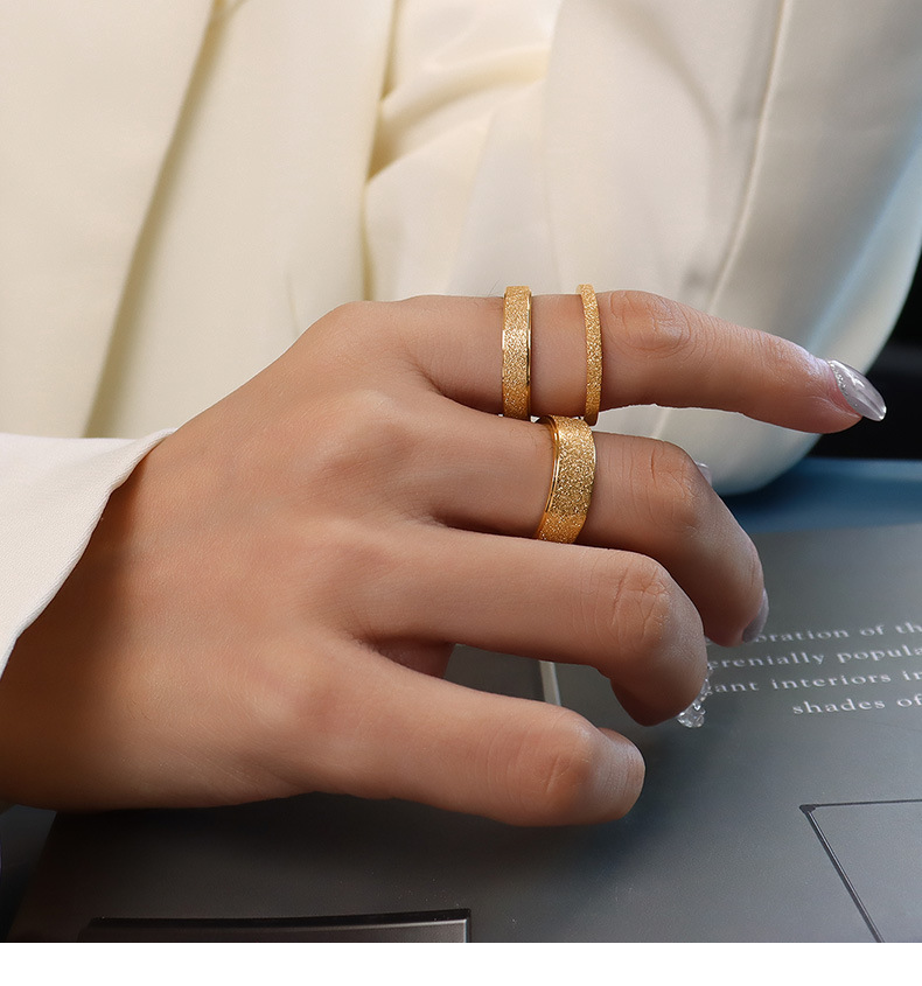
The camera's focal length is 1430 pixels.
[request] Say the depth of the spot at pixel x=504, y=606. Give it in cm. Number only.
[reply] 18.9
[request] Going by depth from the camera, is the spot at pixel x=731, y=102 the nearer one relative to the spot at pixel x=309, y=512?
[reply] no
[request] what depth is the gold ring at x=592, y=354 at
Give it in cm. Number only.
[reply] 20.2
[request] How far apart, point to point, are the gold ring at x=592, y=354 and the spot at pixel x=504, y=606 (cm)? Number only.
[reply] 3.9
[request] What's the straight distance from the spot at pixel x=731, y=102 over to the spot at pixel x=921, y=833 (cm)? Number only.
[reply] 13.1
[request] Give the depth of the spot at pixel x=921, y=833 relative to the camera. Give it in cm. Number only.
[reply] 18.3
